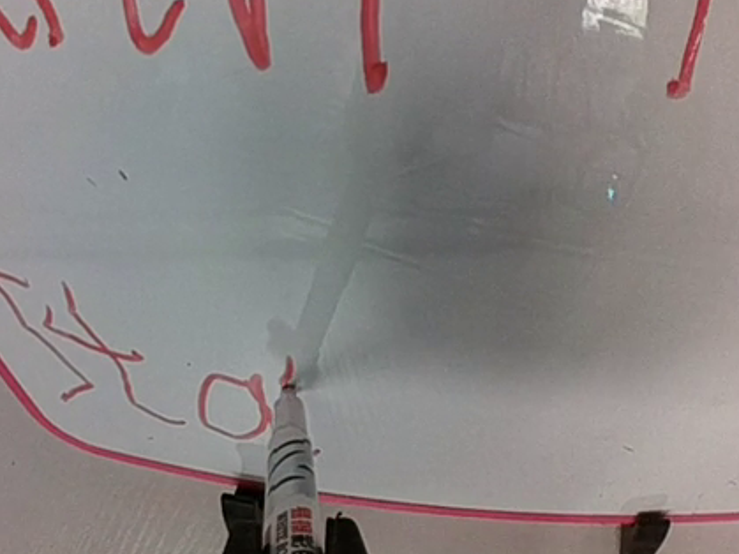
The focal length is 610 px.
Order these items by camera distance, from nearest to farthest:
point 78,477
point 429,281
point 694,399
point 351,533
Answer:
point 351,533 < point 429,281 < point 694,399 < point 78,477

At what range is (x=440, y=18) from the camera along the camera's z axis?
0.09 m

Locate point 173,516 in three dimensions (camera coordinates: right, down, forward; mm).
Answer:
(-81, 103, 237)

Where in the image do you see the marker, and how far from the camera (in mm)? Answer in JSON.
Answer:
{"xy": [288, 452], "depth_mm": 121}

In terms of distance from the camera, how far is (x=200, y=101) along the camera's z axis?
10.0cm

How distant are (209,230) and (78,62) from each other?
4.4 cm

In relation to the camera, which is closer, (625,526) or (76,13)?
(76,13)

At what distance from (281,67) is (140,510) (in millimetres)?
215

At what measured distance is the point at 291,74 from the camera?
9.4 centimetres

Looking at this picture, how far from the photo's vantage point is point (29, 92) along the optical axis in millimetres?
102

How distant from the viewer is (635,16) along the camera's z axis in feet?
0.26

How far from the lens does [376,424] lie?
0.17 m

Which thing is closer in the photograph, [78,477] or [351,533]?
[351,533]

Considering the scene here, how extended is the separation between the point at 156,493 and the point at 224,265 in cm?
15.8

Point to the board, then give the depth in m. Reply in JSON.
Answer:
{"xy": [505, 254], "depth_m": 0.118}

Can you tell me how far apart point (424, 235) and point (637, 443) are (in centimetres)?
10.3

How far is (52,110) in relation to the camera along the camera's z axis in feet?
0.34

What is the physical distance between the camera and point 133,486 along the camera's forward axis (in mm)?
241

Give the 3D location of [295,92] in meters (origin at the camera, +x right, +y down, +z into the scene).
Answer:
(-0.012, -0.031, 0.097)
